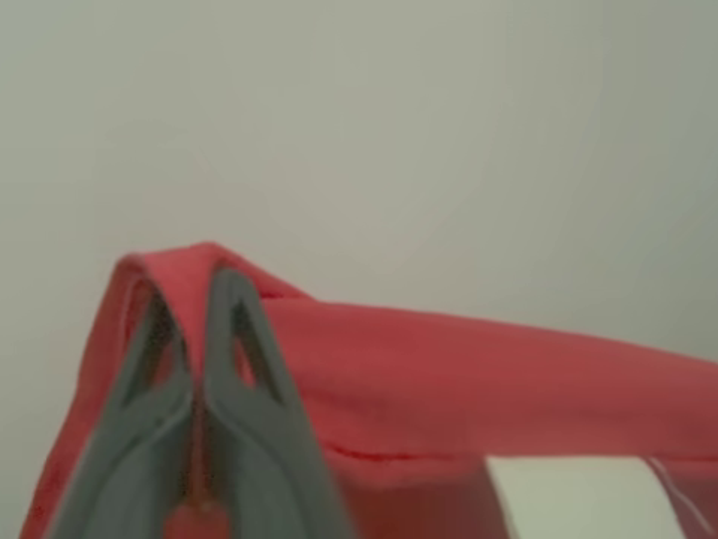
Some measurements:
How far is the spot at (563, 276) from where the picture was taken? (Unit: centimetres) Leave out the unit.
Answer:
54.7
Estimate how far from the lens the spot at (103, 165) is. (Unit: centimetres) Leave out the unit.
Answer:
33.5
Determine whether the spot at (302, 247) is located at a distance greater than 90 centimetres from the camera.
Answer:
No
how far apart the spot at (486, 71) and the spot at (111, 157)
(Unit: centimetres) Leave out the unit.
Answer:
23.1
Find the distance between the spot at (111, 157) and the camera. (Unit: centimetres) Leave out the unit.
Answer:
33.6
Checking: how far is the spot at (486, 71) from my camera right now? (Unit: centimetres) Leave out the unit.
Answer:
45.0
